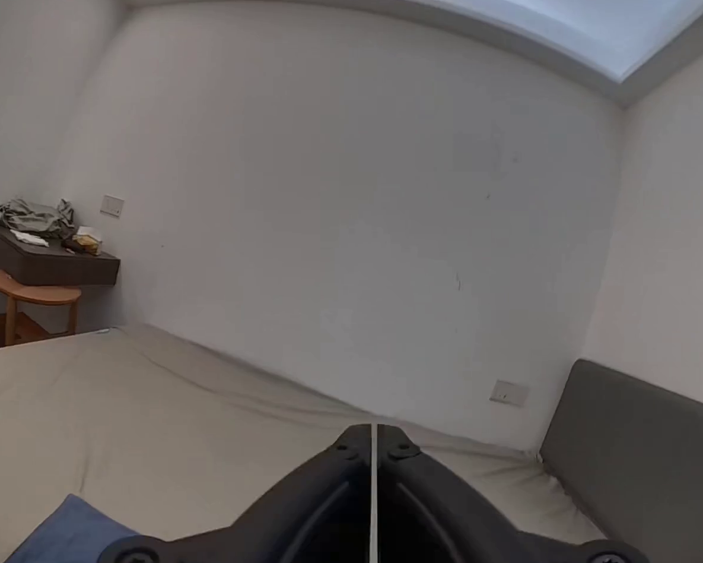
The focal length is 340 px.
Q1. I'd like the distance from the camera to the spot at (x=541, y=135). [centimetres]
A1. It's about 132.6 cm away.

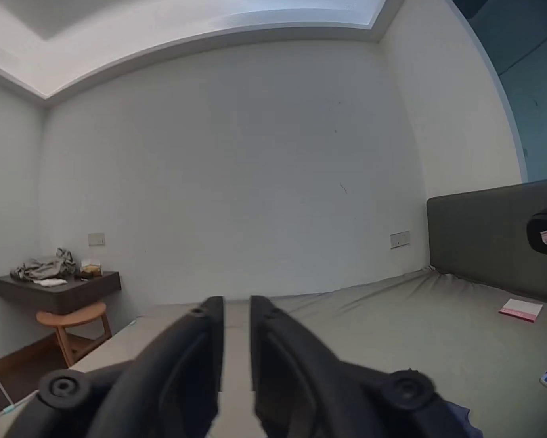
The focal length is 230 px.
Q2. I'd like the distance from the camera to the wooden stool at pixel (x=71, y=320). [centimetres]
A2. It's about 74.5 cm away.

